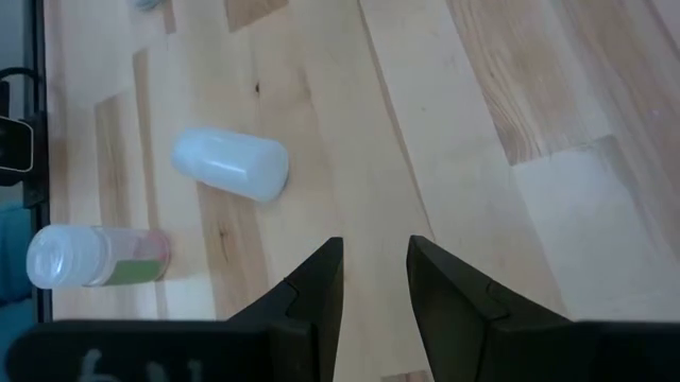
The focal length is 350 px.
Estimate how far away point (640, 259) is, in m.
0.139
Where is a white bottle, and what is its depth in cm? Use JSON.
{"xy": [237, 162], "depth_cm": 17.9}
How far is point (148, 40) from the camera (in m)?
0.262
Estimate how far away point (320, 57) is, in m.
0.207
